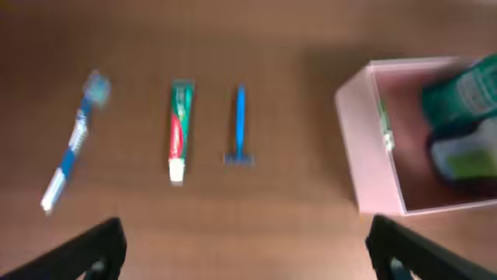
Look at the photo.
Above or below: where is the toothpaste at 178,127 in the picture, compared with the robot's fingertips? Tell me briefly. In the picture, the toothpaste at 178,127 is above the robot's fingertips.
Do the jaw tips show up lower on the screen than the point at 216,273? No.
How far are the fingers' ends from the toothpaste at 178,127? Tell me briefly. Around 27.9 cm to the toothpaste at 178,127.
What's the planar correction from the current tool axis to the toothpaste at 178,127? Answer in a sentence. It's 9.7 cm left and 6.7 cm down in the gripper's frame.
